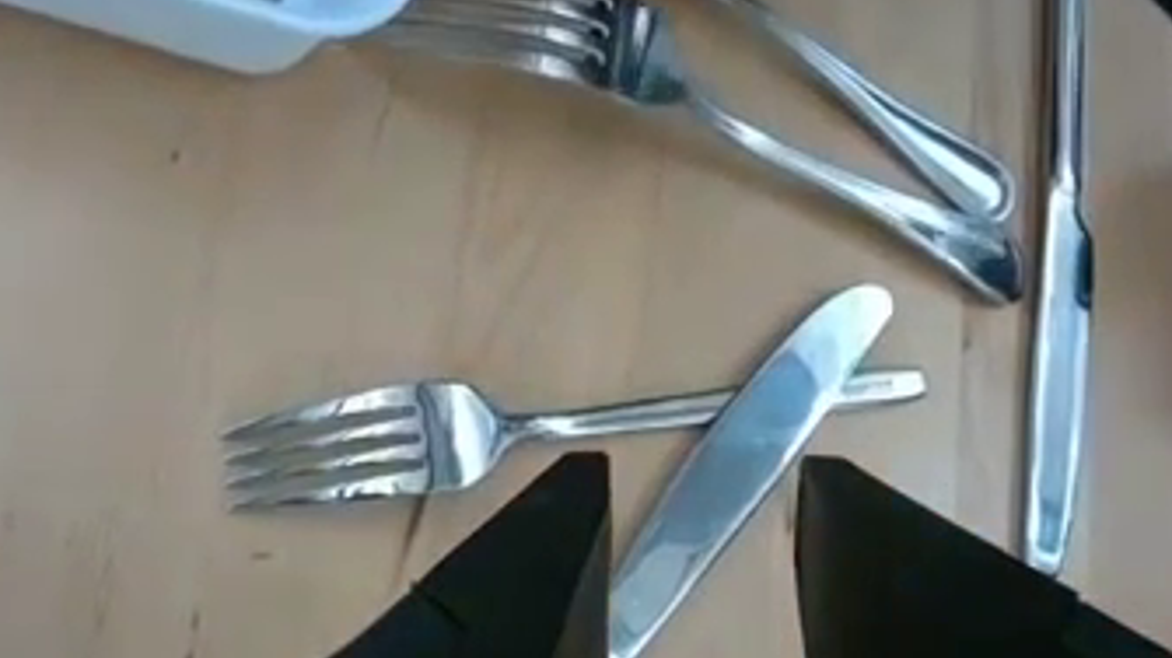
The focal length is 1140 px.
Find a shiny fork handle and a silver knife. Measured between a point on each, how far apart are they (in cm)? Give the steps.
Shiny fork handle: at (956, 166), depth ≈ 30.7 cm
Silver knife: at (746, 453), depth ≈ 25.6 cm
Offset in the image plane ≈ 9.7 cm
Depth offset = 30.7 - 25.6 = 5.1 cm
Total distance = √(offset in the image plane² + depth offset²) = √(9.7² + 5.1²) = 11.0 cm
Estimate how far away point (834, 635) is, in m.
0.091
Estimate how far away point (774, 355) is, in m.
0.266
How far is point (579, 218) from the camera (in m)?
0.256
